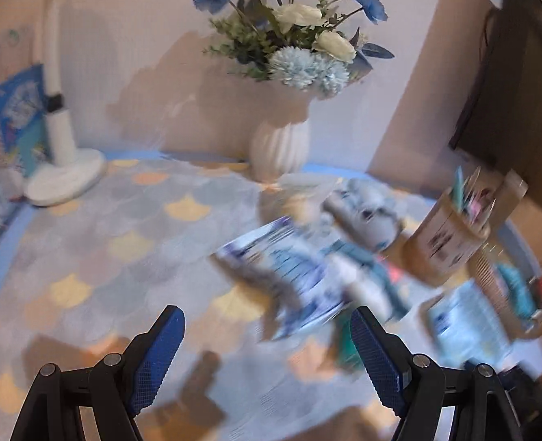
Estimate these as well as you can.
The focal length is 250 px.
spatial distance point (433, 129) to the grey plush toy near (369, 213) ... 13 in
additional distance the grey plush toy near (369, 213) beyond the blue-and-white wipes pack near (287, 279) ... 4 in
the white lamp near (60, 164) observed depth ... 12 in
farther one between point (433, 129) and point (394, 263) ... point (433, 129)
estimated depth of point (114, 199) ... 12 in
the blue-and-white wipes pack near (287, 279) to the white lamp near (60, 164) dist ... 16 in
